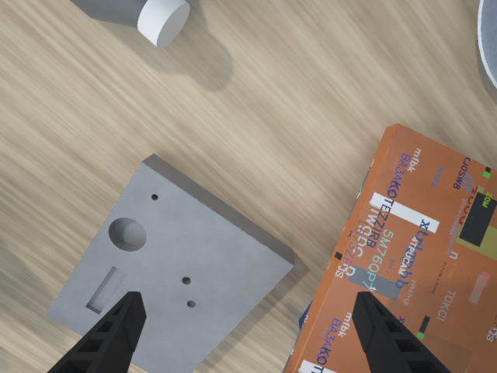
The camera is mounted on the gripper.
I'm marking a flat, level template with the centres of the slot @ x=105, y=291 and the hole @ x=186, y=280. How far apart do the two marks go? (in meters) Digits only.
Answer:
0.070
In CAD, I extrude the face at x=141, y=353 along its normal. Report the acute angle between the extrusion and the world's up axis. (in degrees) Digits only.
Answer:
0
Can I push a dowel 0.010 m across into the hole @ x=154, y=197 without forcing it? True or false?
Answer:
False
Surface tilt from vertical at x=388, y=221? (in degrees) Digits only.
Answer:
69
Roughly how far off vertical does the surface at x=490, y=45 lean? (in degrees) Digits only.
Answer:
64
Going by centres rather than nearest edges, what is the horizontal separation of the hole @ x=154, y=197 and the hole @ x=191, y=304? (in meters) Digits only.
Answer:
0.097
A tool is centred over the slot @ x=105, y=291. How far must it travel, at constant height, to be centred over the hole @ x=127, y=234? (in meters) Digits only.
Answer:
0.060
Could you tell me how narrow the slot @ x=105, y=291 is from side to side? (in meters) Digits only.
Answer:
0.014
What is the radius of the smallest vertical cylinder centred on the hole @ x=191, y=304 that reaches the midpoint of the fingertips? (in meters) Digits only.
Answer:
0.098
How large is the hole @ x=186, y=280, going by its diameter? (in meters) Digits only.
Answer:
0.008
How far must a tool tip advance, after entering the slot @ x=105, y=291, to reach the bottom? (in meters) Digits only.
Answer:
0.003
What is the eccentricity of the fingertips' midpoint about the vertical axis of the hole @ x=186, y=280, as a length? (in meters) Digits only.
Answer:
0.081
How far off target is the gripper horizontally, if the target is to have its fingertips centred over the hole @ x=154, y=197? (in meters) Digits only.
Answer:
0.074
